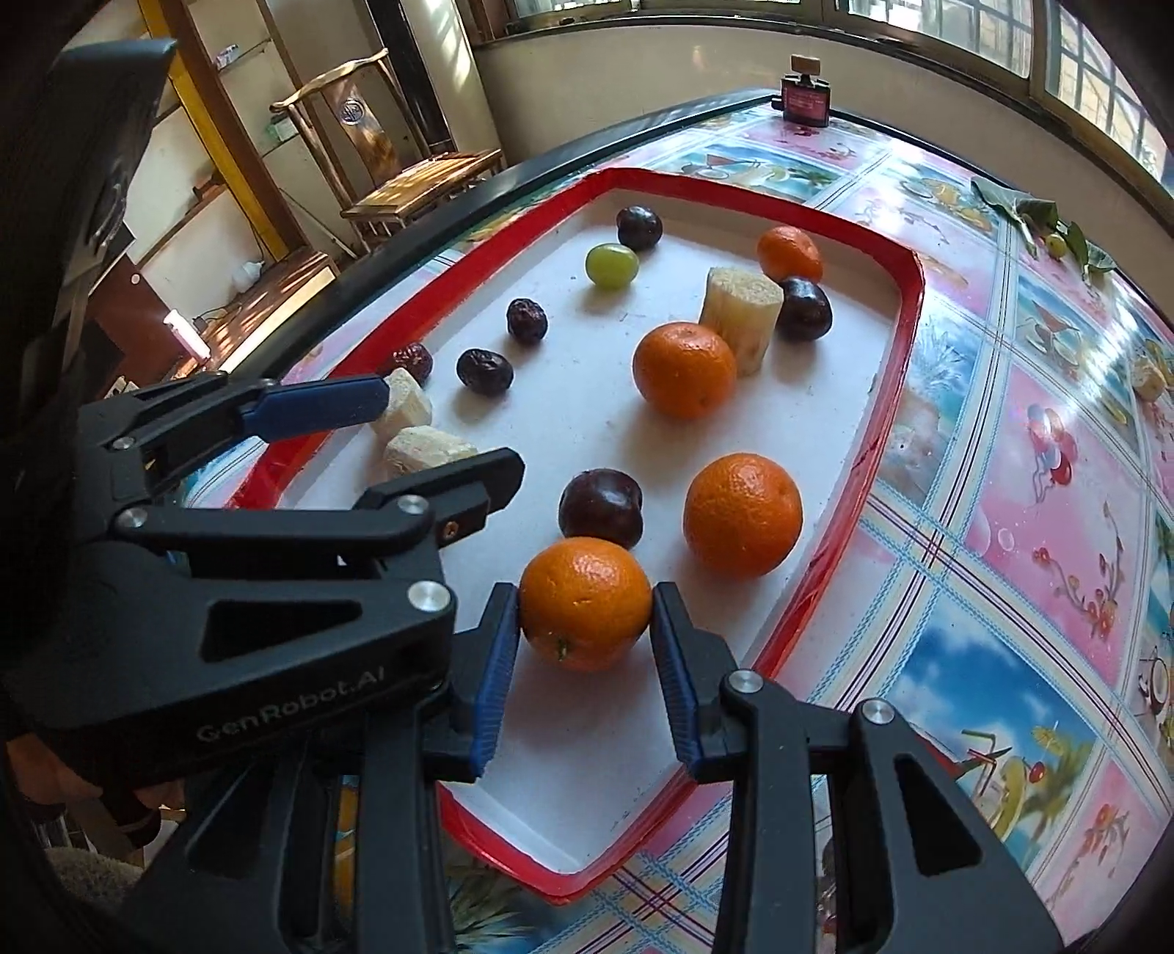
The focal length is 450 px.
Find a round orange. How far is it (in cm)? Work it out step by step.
Location: (682, 365)
Edges: (648, 333), (720, 404)
Apparent size = √((720 − 648)² + (404 − 333)²) = 101 px
Actual size ≈ 3.4 cm
Depth = focal length × actual size ÷ apparent size = 450 × 3.4 ÷ 101 = 15.1 cm
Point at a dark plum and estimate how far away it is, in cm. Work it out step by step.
Location: (601, 505)
Edges: (561, 497), (641, 513)
Apparent size = √((641 − 561)² + (513 − 497)²) = 82 px
Actual size ≈ 2.4 cm
Depth = focal length × actual size ÷ apparent size = 450 × 2.4 ÷ 82 = 13.2 cm
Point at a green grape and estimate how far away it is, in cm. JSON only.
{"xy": [613, 266], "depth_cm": 19.5}
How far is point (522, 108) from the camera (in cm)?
132.7
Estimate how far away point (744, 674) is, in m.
0.077
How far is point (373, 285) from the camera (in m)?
0.267
